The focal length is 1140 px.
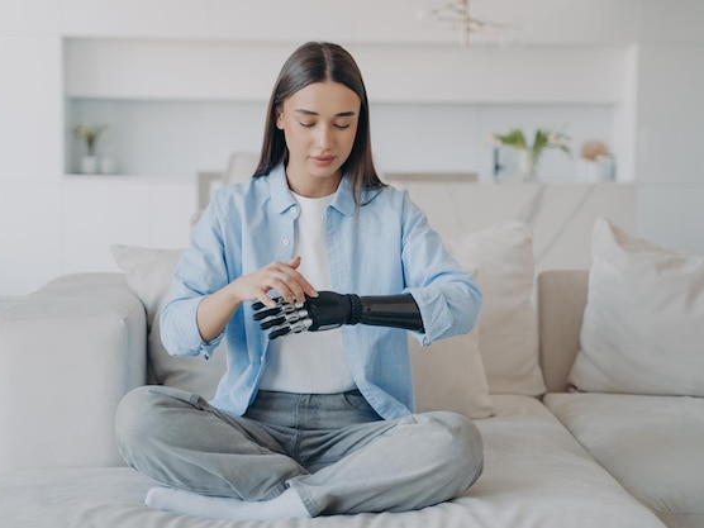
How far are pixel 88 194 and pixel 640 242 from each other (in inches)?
189

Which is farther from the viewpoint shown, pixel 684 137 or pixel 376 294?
pixel 684 137

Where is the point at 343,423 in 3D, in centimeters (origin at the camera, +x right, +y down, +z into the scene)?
(-2, 30, 215)

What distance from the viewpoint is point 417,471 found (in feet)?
6.19

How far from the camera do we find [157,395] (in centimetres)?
201

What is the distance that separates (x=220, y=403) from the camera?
2196 mm

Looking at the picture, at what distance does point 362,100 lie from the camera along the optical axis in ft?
7.30

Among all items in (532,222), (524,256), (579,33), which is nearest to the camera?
(524,256)

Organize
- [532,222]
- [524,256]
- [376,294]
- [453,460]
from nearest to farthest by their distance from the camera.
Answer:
1. [453,460]
2. [376,294]
3. [524,256]
4. [532,222]

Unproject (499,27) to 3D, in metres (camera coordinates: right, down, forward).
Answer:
(0.87, -1.40, 6.70)

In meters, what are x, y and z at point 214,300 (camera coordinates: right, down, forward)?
(-0.24, 0.07, 2.02)

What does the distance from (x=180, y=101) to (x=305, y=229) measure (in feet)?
18.2

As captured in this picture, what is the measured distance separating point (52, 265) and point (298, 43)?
2.06 metres

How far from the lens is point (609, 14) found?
23.4 feet

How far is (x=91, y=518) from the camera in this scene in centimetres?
183

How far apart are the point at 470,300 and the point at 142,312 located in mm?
774

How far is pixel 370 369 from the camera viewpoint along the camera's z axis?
2178mm

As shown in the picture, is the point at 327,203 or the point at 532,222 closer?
the point at 327,203

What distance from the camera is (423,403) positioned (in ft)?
8.39

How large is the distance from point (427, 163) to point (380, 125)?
0.41 m

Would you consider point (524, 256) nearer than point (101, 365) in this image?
No

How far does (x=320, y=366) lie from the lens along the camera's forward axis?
2.18 m

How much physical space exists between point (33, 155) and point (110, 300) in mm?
4858
